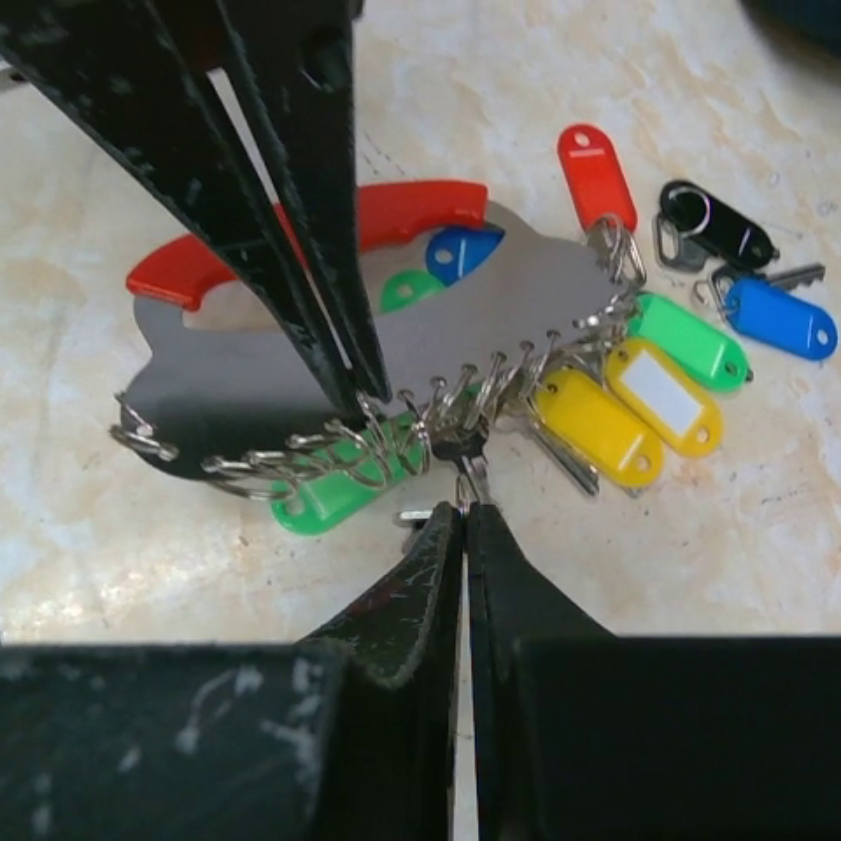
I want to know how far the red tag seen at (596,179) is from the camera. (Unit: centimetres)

I'd estimate 25.1 cm.

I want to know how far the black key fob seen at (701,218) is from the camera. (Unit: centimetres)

Maybe 25.2 cm.

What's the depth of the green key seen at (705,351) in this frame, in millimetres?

Roughly 241 mm from the viewpoint.

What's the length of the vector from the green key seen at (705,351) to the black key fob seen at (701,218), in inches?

It comes to 2.0 in.

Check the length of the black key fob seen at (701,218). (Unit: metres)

Looks like 0.048 m.

